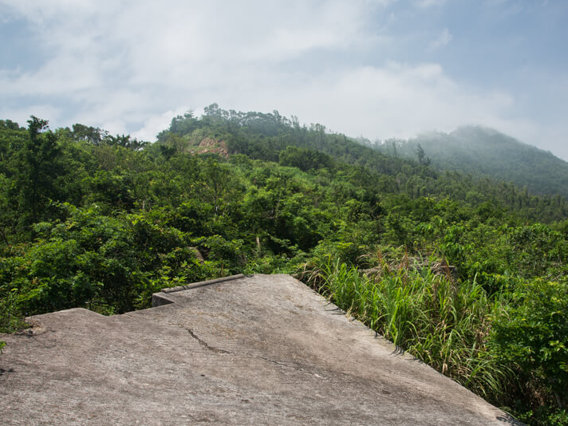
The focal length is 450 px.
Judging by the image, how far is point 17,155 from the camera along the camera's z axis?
2107 centimetres

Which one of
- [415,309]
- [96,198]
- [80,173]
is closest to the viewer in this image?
[415,309]

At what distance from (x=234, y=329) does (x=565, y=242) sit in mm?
10551

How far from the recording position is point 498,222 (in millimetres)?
23383

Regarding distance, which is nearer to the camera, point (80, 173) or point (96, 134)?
point (80, 173)

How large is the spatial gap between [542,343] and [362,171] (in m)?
57.8

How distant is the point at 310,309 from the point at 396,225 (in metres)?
5.67

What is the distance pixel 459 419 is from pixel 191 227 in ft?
29.5

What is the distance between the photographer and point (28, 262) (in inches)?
249

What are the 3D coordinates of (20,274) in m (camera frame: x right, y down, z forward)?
(-3.50, 0.85, 6.20)

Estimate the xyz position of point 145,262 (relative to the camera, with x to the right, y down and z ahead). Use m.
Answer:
(-2.46, 0.92, 8.18)

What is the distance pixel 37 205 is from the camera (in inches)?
763

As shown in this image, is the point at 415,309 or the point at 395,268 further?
the point at 395,268

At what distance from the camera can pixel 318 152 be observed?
78664 millimetres

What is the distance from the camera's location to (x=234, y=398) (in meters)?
3.21

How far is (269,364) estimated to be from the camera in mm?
4157

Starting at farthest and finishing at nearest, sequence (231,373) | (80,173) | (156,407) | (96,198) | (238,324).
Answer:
(80,173), (96,198), (238,324), (231,373), (156,407)

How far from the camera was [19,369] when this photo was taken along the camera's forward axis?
2.91 metres

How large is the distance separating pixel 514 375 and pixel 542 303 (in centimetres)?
150

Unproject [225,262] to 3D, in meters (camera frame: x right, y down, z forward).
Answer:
(-1.13, 1.01, 8.89)

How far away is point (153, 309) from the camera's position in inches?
198

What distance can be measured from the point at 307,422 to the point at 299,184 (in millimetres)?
25457
